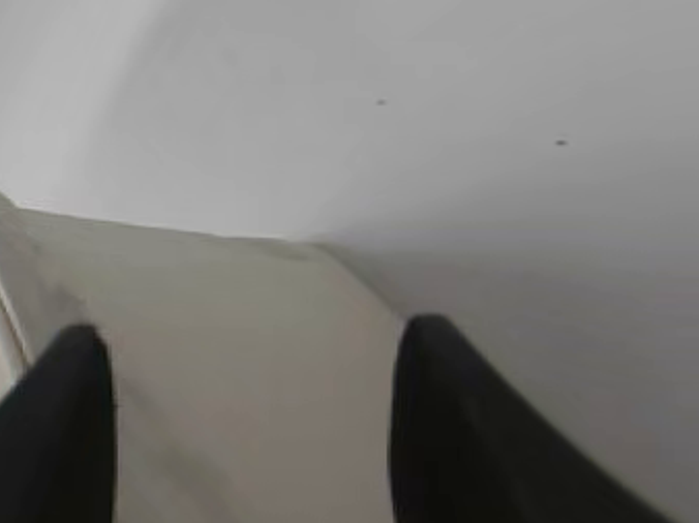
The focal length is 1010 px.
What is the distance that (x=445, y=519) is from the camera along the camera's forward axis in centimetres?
9.8

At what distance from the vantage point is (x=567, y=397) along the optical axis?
268 mm

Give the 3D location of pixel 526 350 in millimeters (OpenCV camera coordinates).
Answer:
(46, 23, 274)

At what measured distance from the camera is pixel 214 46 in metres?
0.332

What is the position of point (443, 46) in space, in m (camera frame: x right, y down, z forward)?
(0.027, -0.061, 0.286)

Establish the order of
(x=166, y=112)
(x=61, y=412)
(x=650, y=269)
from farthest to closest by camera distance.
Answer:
1. (x=166, y=112)
2. (x=650, y=269)
3. (x=61, y=412)

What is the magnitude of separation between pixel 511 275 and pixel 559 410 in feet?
0.119

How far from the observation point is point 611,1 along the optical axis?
262 mm

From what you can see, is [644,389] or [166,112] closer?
[644,389]

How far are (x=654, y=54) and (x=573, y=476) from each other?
0.629ft

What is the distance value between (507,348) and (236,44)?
0.133 metres

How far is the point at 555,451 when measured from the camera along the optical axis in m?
0.091

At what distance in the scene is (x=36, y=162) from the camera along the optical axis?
38.4 cm

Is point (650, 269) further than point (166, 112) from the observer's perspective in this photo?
No

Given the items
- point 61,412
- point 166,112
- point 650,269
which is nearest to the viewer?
point 61,412

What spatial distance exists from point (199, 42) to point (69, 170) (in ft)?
0.253

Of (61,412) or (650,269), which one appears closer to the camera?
(61,412)

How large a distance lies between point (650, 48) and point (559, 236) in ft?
0.171

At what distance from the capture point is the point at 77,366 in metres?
0.103

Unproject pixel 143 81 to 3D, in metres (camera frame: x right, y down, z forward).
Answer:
(-0.073, -0.064, 0.351)

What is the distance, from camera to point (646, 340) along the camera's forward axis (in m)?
0.259

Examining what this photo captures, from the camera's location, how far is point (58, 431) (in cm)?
9.2

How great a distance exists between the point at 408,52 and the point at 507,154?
0.043m
